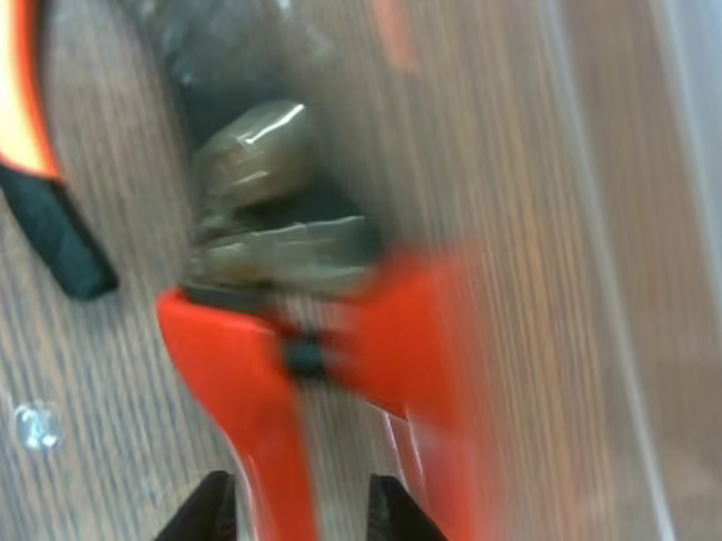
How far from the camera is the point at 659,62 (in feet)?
0.553

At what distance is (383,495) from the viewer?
0.083 m

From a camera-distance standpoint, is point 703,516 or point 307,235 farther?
point 703,516

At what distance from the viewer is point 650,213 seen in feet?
0.563

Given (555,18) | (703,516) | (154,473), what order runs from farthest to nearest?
(703,516)
(555,18)
(154,473)

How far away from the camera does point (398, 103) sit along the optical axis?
146mm

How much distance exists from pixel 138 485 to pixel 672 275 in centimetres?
15.5

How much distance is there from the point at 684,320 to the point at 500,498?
7.4 cm

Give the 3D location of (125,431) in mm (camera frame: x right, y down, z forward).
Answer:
(-55, 38, 131)

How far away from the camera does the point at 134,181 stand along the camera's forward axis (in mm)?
128

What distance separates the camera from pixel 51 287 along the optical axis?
12.4 centimetres

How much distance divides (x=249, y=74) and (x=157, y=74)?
2.1 cm

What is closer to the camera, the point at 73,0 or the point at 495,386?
the point at 73,0

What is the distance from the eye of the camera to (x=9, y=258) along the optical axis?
0.397 feet

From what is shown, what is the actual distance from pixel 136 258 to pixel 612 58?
0.134 m

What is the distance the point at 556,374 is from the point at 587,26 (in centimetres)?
9.3

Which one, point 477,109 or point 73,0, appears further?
point 477,109

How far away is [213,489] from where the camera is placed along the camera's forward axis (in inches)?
3.19

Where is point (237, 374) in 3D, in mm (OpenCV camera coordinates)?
(-27, 22, 124)

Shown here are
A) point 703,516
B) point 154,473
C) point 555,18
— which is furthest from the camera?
point 703,516

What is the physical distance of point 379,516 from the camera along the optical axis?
8.0 centimetres

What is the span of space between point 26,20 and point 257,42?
1.92 inches

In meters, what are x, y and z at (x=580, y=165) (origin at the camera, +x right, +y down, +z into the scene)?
(0.058, -0.028, 0.163)
